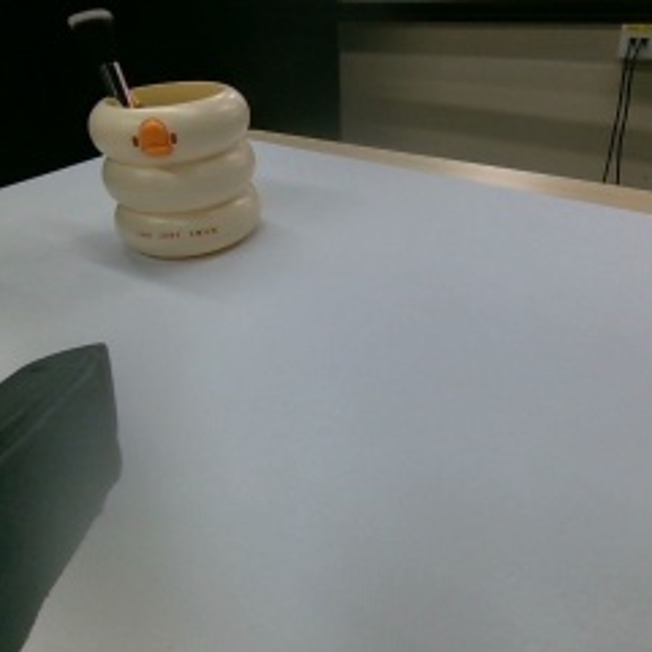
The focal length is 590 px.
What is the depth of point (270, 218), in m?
0.44
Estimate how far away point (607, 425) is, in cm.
23.5
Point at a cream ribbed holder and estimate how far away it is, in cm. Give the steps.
Pixel: (172, 145)
Opposite edges: (105, 178), (254, 160)
Size in pixels = √((254 - 105)² + (178 - 160)²) = 150 px
True size ≈ 9.5 cm
Distance from the camera = focal length × true size / size in pixels = 590 × 9.5 / 150 = 37.4 cm
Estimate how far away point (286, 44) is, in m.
1.25
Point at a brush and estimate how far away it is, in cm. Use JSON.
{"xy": [101, 36], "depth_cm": 36.0}
